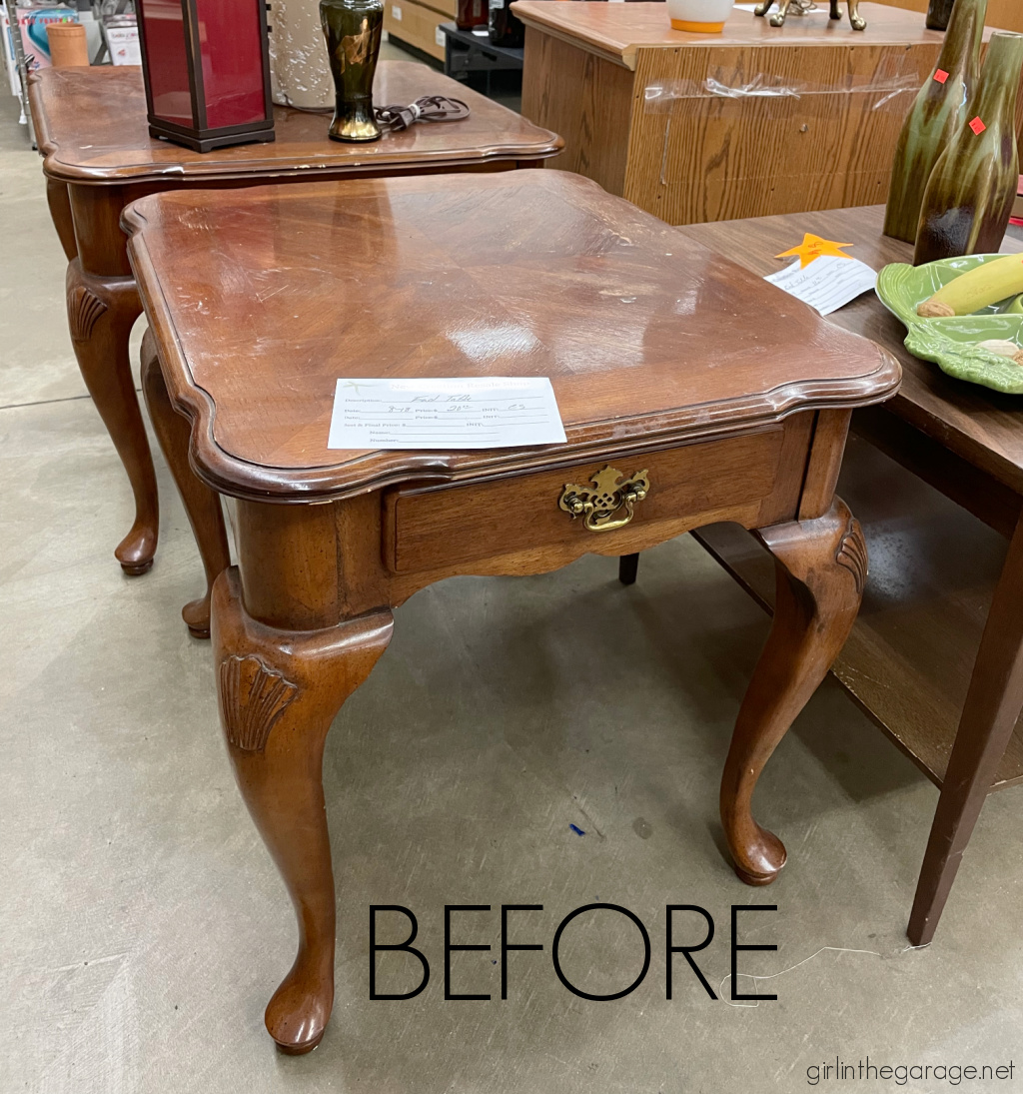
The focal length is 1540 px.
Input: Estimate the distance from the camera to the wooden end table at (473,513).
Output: 1.18 metres
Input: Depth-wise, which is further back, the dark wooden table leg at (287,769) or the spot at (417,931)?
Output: the spot at (417,931)
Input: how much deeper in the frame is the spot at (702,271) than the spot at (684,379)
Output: 0.21 metres
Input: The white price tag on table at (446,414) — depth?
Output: 1.16 metres
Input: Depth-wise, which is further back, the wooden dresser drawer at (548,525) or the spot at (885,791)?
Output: the spot at (885,791)
